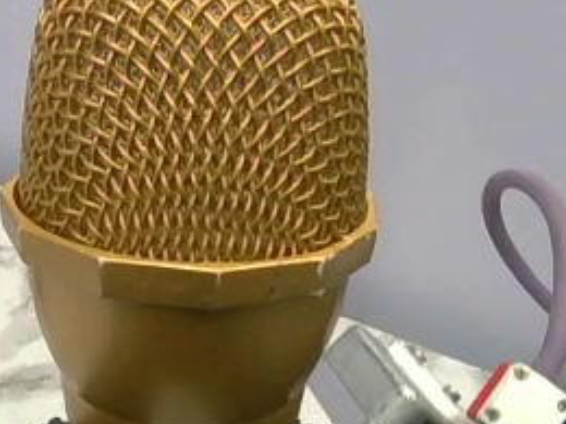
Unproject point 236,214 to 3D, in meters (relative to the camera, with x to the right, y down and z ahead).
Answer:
(-0.005, 0.000, 0.096)

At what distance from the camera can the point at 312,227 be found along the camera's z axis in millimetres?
101

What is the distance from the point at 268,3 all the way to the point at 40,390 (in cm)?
56.7

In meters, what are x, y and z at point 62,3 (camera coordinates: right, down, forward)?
(-0.025, -0.023, 0.098)

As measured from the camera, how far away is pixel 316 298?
0.336ft

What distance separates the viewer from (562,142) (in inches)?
25.95

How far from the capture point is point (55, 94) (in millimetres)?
97

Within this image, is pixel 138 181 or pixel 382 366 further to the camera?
pixel 382 366

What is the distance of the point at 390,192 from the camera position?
2.376 ft

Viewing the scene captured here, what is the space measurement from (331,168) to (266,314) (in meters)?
0.019

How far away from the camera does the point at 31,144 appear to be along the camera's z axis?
10.2cm

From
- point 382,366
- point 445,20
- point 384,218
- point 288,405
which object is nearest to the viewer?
point 288,405

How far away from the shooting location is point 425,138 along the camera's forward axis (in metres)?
0.693

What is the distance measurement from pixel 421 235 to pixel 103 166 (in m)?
0.652

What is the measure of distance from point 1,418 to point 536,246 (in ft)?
1.435

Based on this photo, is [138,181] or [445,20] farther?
[445,20]

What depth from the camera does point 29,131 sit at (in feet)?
0.336

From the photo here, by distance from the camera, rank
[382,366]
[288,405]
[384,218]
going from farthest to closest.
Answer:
[384,218] → [382,366] → [288,405]

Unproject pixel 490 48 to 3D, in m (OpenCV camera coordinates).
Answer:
(0.147, -0.114, 0.645)

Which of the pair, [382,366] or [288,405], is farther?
[382,366]

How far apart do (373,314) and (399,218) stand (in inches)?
4.11

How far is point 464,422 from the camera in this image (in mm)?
224
